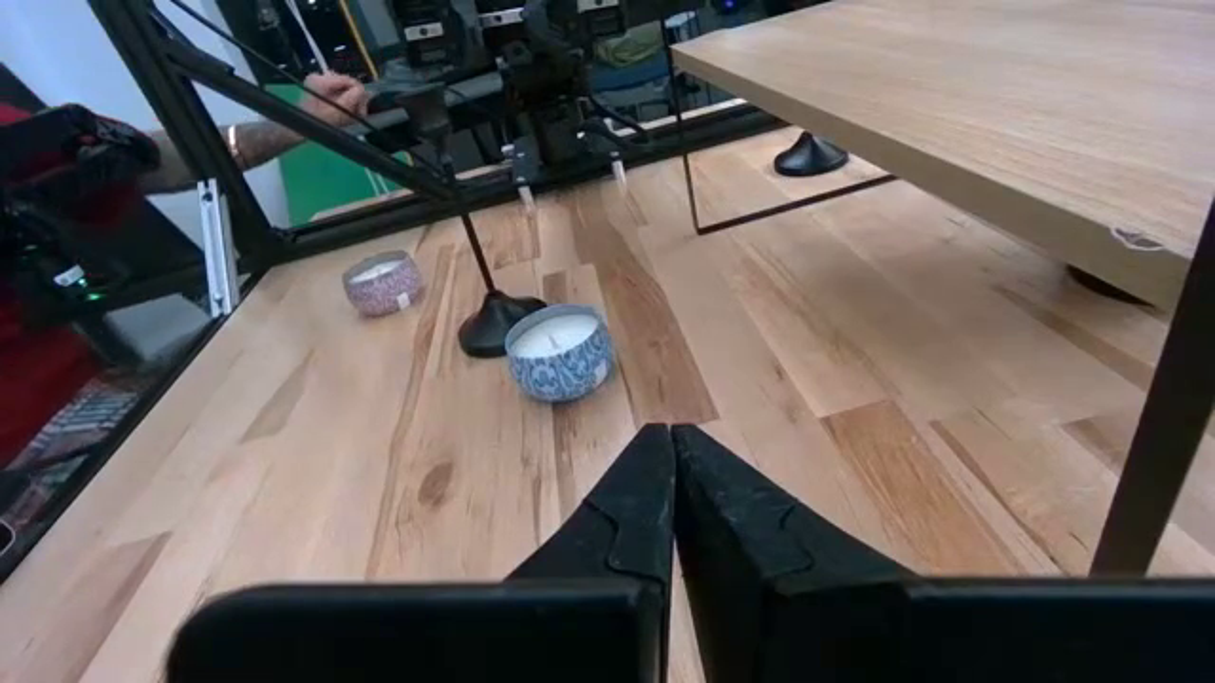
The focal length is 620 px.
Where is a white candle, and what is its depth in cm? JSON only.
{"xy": [559, 332], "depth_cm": 36.8}
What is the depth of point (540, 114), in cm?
66.7
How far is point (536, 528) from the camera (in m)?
0.28
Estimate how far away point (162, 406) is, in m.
0.47
